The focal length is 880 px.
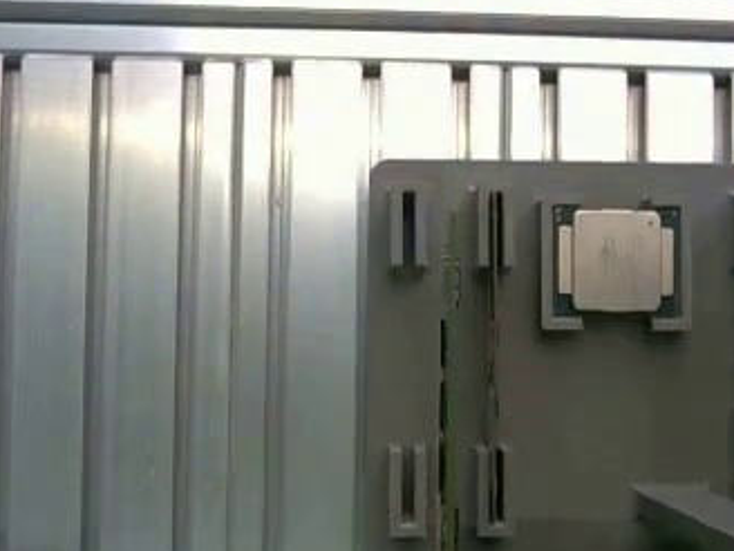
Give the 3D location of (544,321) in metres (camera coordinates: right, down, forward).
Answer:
(0.075, 0.020, 0.369)

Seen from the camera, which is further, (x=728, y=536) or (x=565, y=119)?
(x=565, y=119)

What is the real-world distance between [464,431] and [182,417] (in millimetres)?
123

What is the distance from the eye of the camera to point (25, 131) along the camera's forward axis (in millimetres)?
398

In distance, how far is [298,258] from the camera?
39.1cm

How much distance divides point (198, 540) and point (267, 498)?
3.5 centimetres

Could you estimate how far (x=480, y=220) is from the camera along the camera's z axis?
365 mm

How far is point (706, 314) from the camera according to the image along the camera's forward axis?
380mm

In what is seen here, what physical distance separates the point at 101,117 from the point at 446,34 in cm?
15.9

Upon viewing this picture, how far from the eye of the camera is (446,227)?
386 mm

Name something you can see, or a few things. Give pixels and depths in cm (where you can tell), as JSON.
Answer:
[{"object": "ram", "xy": [450, 467]}, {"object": "holder tray", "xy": [585, 442], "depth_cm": 37.4}, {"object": "square silver CPU chip", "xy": [618, 260], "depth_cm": 37.0}]

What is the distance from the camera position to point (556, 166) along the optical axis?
0.389m

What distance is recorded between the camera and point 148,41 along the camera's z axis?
0.402m

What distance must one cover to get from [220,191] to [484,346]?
5.30 inches

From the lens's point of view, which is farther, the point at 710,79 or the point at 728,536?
the point at 710,79

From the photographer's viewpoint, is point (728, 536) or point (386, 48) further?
point (386, 48)

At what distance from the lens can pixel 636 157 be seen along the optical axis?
399mm

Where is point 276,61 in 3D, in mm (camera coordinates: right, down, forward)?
(-40, -95, 403)
